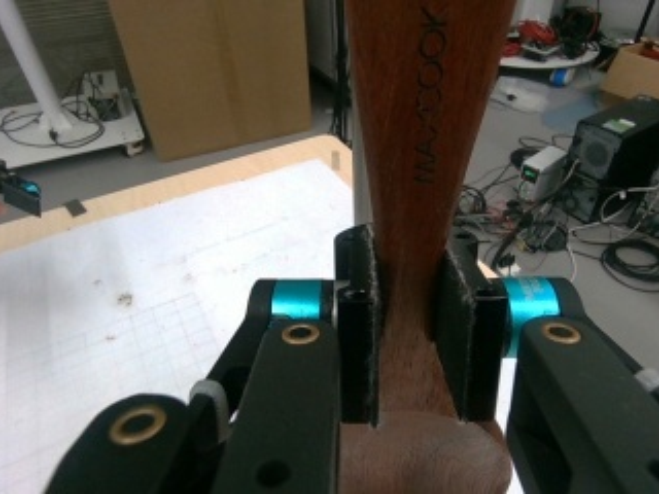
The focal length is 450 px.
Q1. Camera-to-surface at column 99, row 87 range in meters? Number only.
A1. 2.21

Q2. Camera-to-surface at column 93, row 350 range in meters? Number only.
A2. 0.48

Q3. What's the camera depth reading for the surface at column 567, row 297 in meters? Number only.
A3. 0.08

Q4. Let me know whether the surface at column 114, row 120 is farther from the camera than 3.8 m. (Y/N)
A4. N

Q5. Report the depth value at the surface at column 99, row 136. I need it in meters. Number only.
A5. 2.04

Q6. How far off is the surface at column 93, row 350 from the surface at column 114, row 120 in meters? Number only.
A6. 1.98

